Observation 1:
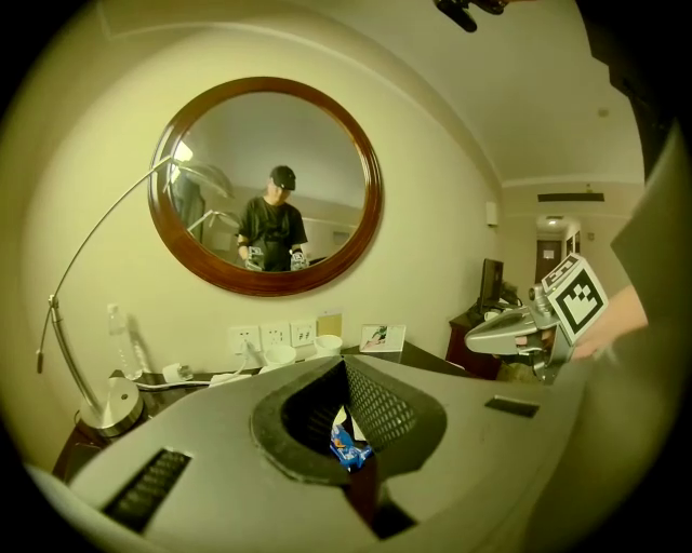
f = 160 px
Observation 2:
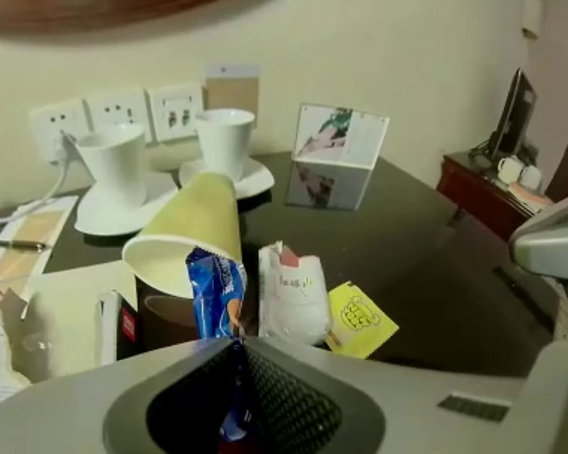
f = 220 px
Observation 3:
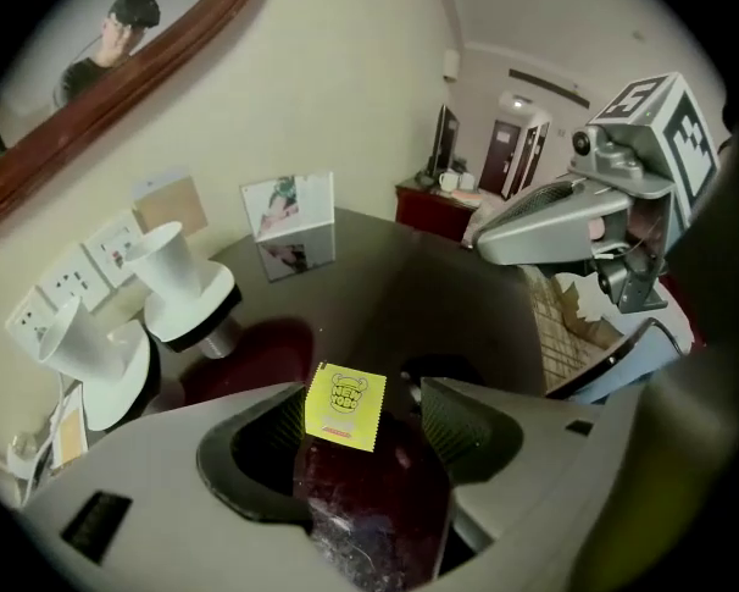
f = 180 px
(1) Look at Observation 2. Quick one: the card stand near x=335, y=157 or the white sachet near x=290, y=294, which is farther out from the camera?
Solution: The card stand is further.
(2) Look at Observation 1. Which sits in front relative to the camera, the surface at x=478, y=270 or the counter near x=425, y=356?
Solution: Going with the counter near x=425, y=356.
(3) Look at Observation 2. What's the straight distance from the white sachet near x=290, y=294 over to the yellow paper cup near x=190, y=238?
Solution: The distance is about 0.100 m.
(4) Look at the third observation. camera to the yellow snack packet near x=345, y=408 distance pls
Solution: Its depth is about 0.143 m.
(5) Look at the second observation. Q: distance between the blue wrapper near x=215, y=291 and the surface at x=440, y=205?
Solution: approx 0.432 m
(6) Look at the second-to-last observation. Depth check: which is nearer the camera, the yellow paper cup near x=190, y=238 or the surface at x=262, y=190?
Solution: the yellow paper cup near x=190, y=238
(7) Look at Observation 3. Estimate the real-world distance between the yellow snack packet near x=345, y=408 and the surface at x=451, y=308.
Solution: Estimated: 0.178 m.
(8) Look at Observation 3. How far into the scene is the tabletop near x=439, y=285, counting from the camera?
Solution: Somewhere near 0.265 m.
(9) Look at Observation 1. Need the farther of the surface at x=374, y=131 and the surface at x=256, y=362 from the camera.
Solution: The surface at x=374, y=131, by depth.
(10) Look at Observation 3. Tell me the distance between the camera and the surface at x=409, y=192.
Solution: About 0.941 m from the camera.
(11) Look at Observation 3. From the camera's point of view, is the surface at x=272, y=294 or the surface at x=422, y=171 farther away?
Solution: The surface at x=422, y=171 sits farther back.
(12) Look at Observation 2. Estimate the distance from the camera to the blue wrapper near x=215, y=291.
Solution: Close to 0.124 m.
